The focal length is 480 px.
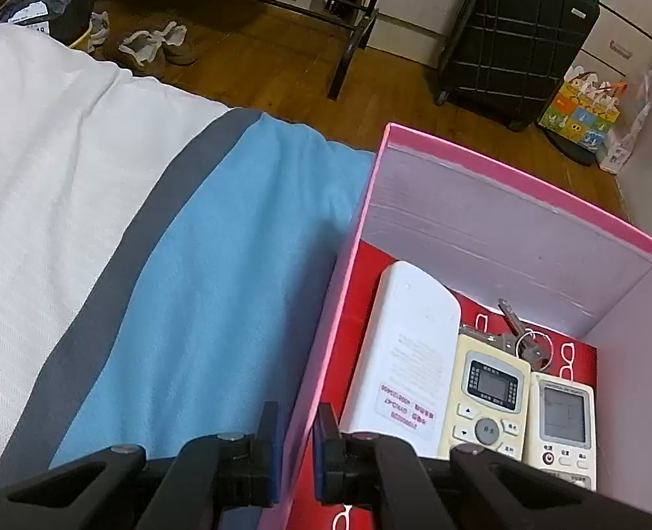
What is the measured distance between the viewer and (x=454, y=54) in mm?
1289

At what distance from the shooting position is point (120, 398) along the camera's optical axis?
0.220 metres

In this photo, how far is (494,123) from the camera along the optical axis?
4.747ft

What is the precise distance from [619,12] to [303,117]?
1149 millimetres

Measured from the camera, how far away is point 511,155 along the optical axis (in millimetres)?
1360

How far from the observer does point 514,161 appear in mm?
1348

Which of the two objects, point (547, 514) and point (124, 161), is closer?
point (547, 514)

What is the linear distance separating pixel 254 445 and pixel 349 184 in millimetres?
283

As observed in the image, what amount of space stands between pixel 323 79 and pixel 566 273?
114.4cm

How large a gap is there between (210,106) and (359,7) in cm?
113.2

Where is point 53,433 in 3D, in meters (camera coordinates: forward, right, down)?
(0.198, -0.131, 0.080)

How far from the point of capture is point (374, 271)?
27.8cm

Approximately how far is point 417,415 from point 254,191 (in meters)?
0.187

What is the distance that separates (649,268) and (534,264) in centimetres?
8.4

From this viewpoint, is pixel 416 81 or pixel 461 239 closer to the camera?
pixel 461 239

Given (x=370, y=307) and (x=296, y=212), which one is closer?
(x=370, y=307)

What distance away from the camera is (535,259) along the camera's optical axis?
28.7 centimetres

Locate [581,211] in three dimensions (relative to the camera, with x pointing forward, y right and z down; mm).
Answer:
(253, 148, -33)

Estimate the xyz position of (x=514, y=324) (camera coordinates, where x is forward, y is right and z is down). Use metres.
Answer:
(0.308, 0.127, 0.038)

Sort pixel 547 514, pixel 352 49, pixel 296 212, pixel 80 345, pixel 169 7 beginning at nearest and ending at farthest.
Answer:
1. pixel 547 514
2. pixel 80 345
3. pixel 296 212
4. pixel 352 49
5. pixel 169 7

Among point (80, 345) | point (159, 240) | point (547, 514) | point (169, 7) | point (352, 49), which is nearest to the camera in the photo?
point (547, 514)

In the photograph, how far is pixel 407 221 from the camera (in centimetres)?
29.1

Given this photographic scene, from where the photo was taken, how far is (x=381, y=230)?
0.980ft
